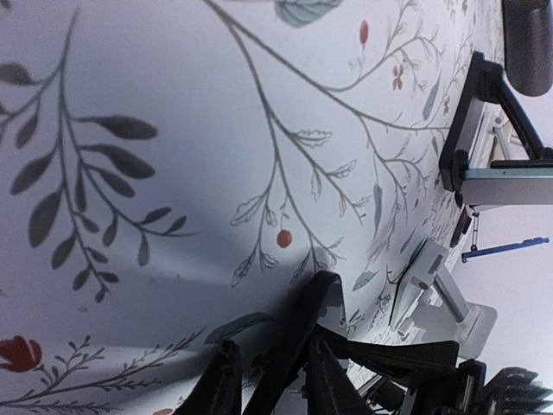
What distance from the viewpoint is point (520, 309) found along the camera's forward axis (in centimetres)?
57.1

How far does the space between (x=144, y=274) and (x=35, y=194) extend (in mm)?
30

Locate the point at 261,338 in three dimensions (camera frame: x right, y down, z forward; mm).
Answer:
(-5, 52, 106)

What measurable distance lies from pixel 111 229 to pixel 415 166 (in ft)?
0.505

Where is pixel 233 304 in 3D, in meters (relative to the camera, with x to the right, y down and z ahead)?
(-0.012, 0.031, 0.086)

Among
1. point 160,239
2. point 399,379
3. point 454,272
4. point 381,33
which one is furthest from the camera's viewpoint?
point 454,272

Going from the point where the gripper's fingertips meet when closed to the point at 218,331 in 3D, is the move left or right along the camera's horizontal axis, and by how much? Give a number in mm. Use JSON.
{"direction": "left", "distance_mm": 18}

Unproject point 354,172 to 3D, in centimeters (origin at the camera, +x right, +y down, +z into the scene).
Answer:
(3.0, -1.2, 10.7)

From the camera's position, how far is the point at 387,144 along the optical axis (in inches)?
4.67

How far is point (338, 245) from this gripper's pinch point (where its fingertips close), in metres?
0.051

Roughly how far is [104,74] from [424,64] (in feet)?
0.454

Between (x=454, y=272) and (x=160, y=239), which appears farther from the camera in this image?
(x=454, y=272)

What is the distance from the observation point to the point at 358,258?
0.142 meters

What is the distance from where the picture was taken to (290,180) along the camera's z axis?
8.3 cm

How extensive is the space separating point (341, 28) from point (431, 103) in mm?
97

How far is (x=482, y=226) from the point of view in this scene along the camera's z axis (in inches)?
27.74

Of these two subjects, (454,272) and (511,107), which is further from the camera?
(454,272)

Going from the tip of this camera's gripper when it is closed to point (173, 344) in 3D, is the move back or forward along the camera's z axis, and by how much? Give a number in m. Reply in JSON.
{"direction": "back", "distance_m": 0.019}

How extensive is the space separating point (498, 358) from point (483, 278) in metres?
0.237

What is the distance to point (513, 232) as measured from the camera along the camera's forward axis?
642 millimetres

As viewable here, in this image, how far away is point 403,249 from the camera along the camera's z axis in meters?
0.200

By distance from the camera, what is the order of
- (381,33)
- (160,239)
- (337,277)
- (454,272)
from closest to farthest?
(160,239), (381,33), (337,277), (454,272)

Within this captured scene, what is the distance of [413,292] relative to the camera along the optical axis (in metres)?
0.251

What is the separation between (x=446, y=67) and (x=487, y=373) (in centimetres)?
85.2

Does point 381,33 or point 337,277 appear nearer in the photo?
point 381,33

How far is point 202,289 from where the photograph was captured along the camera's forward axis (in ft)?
0.245

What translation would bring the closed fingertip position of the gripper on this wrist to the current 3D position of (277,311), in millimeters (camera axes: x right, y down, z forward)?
(1, -11, 13)
